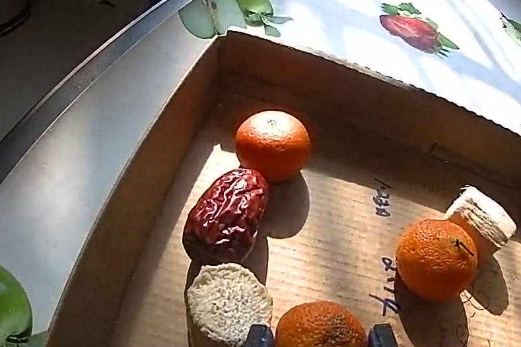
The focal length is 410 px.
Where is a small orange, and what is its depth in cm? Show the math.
Location: (273, 145)
Opposite edges: (239, 125), (306, 163)
Span in pixels = sqrt((306 - 239)**2 + (163 - 125)**2) = 77 px
Actual span ~ 3.4 cm
Depth = focal length * actual span / span in pixels = 410 * 3.4 / 77 = 18.1 cm
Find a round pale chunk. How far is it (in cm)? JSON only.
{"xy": [228, 311], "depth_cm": 12.6}
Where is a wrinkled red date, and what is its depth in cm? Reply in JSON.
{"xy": [226, 216], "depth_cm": 14.2}
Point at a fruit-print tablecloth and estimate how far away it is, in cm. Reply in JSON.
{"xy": [489, 4], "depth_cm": 43.0}
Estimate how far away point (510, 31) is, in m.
0.399
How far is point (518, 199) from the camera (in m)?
0.230
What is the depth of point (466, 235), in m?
0.165
